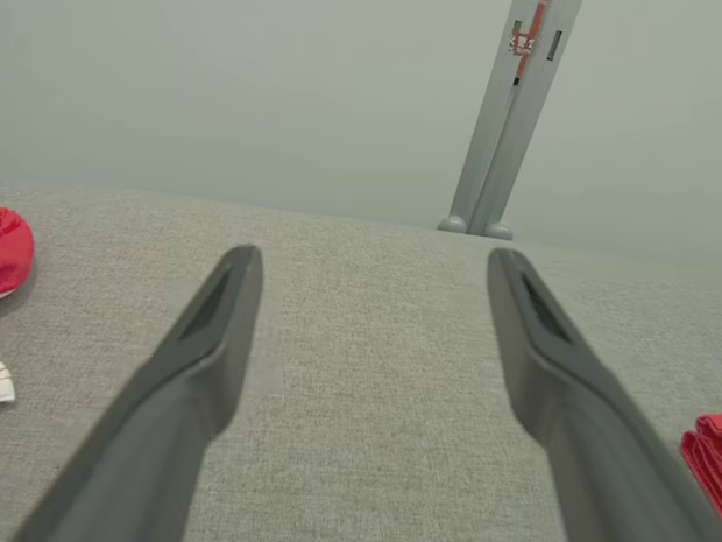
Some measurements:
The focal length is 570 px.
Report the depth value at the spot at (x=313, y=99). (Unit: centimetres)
67.9cm
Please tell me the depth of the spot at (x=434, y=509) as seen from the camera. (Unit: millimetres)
235mm
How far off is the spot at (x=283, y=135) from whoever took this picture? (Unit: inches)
27.6in
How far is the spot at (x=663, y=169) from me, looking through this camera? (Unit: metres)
0.751m
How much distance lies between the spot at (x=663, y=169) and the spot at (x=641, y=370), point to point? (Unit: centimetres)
51.6cm
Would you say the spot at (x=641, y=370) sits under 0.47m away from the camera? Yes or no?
Yes
